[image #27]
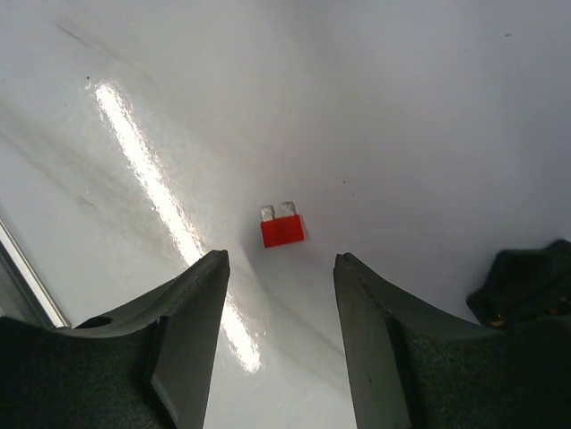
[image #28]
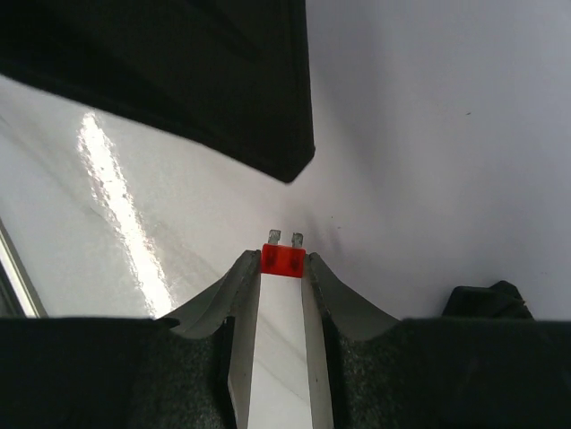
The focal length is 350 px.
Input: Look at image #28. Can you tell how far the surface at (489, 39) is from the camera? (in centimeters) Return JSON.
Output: {"result_cm": 18.3}
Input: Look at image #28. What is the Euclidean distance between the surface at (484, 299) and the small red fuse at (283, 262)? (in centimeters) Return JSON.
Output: {"result_cm": 11.4}
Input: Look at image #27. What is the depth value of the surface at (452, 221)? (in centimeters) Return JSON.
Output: {"result_cm": 16.1}
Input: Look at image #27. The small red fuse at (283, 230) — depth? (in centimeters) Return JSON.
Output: {"result_cm": 16.6}
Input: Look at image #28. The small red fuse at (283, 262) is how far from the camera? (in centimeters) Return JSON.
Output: {"result_cm": 14.8}
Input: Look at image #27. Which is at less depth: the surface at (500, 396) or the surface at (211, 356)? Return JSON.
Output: {"result": "surface at (500, 396)"}
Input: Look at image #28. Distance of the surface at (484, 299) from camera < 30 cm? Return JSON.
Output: {"result": true}
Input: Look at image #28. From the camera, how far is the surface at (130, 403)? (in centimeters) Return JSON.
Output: {"result_cm": 3.6}
